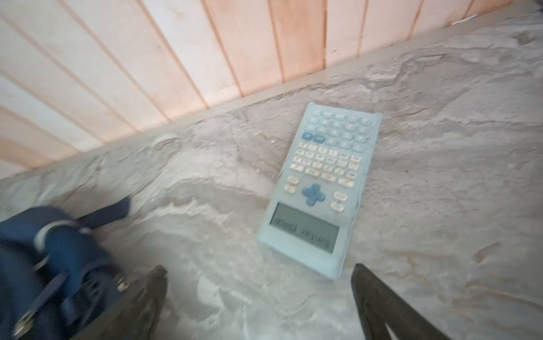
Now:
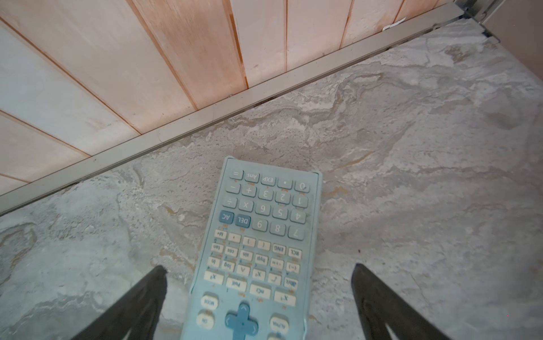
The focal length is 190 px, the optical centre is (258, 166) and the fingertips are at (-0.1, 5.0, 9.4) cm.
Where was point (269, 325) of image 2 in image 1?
[333, 196]
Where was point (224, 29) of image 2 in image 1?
[318, 21]
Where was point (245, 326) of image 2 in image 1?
[316, 195]
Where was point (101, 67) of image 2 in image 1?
[239, 43]
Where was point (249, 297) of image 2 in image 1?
[320, 180]
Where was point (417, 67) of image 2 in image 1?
[480, 48]
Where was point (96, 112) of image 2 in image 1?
[225, 74]
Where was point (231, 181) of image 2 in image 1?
[312, 116]
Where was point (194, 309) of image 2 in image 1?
[282, 183]
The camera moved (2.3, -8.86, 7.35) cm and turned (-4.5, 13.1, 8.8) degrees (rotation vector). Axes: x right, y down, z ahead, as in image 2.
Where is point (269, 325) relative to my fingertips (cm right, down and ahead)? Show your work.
In image 1: (333, 196)
Lens distortion: small
With the camera's turn undone = (333, 196) rotated by (4.5, -13.1, -8.8) degrees = (288, 172)
Shift in y = 172 - 325 = -153 px
Pixels from centre = 172 - 166 = 6 px
Depth = (focal length * move down - pixels from centre * move ahead) / shift = (190 * (-8.86) - 6 * 7.35) / (-153) = (-1683.4 - 44.1) / (-153) = -1727.5 / (-153) = 11.3 cm
Right of the camera ~ 0.7 cm
Down from the camera ~ 8.9 cm
Offset = (right, down, depth) - fingertips = (0.7, 8.9, 11.3) - (-0.1, 5.0, 9.4) = (0.8, 3.9, 1.9) cm
Between the fingers? no
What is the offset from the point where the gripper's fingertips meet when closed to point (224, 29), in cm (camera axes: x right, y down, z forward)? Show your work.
In image 1: (318, 21)
Lens distortion: small, but non-square pixels can throw off triangulation
Depth by eye ~ 16.4 cm
Right of the camera ~ -2.9 cm
Down from the camera ~ -11.1 cm
Offset = (right, down, depth) - fingertips = (-2.9, -11.1, 16.4) - (-0.1, 5.0, 9.4) = (-2.8, -16.1, 7.0) cm
Between the fingers? no
